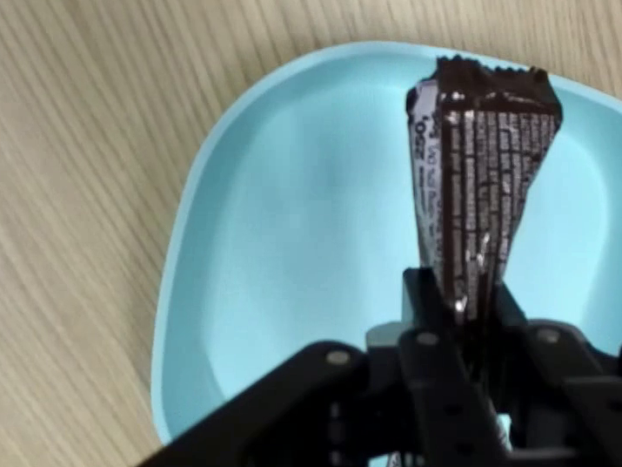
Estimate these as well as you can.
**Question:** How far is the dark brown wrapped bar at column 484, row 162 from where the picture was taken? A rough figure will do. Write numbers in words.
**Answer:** Thirteen centimetres

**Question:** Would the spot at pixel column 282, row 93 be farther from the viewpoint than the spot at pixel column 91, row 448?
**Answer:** No

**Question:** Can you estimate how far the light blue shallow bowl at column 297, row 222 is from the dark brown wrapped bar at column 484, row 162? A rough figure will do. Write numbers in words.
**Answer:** Eleven centimetres

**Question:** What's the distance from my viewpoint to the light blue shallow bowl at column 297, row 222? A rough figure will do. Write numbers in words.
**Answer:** Twenty-three centimetres

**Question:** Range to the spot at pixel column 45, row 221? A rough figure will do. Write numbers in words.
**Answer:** Twenty-two centimetres

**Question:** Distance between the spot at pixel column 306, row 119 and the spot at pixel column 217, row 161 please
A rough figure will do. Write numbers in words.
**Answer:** Three centimetres

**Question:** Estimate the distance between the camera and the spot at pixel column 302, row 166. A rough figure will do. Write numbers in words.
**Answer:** Twenty-three centimetres

